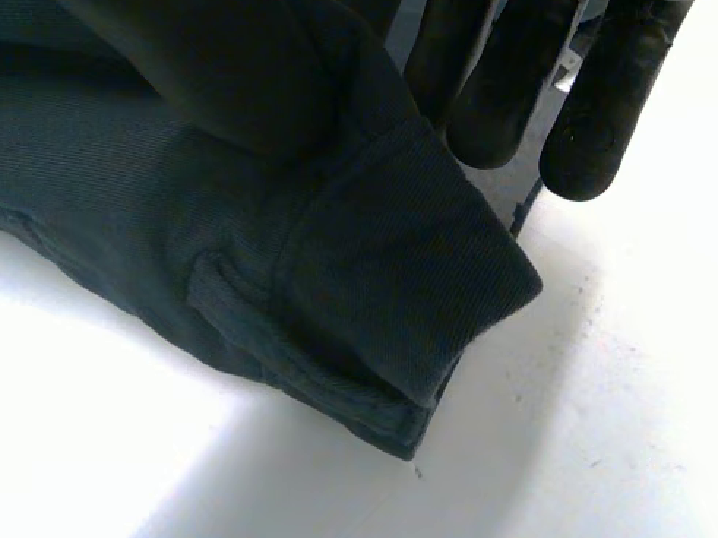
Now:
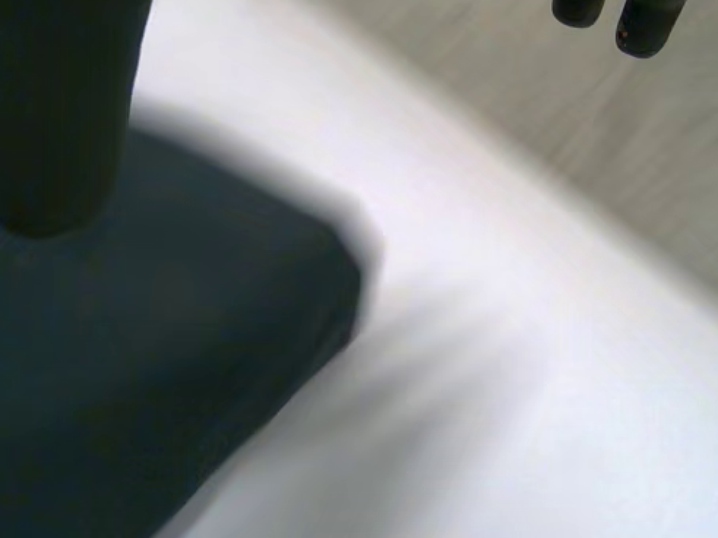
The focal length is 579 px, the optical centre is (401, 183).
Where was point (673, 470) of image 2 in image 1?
[696, 51]
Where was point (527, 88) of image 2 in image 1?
out of view
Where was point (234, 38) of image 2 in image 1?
out of view
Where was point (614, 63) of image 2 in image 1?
out of view
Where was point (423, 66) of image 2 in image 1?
out of view
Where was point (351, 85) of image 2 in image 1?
out of view
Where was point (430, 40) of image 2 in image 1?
out of view
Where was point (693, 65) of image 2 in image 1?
out of view
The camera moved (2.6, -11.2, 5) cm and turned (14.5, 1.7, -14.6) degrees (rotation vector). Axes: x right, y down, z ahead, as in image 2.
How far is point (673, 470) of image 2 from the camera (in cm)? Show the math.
In image 1: (696, 51)
Lens distortion: small
Corrected for the turn = (696, 51) rotated by (-14.5, -1.7, 14.6) degrees = (677, 273)
Shift in y = 273 - 470 = -197 px
Pixels from centre = 273 - 183 = 90 px
Depth = (focal length * move down - pixels from centre * move ahead) / shift = (579 * (-11.2) - 90 * 5) / (-197) = (-6484.8 - 450) / (-197) = -6934.8 / (-197) = 35.2 cm
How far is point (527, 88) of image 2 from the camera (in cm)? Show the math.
In image 1: out of view, so can't triangulate
Depth by eye ≈ 68.4 cm
